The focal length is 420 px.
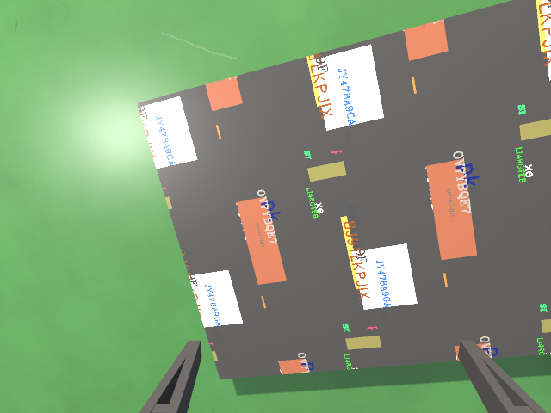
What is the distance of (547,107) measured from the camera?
0.591ft

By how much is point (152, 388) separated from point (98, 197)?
13.6 cm

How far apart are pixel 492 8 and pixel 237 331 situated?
0.201 meters

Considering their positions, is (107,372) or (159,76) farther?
(107,372)

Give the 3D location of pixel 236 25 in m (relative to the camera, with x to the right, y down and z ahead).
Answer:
(-0.020, -0.093, 0.216)

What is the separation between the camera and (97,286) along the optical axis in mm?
278

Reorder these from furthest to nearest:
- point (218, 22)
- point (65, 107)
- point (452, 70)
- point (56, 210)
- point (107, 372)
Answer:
point (107, 372) → point (56, 210) → point (65, 107) → point (218, 22) → point (452, 70)

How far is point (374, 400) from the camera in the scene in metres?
0.257

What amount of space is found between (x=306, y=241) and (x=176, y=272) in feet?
0.301

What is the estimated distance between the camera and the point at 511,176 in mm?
190

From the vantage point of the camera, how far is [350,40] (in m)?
0.207

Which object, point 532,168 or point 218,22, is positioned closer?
point 532,168

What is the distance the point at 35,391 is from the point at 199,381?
0.134m

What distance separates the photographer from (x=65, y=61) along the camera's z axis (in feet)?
0.791

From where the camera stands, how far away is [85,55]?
0.779 ft

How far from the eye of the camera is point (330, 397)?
0.263 metres

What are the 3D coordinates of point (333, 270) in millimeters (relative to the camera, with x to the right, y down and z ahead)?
(30, 33, 220)
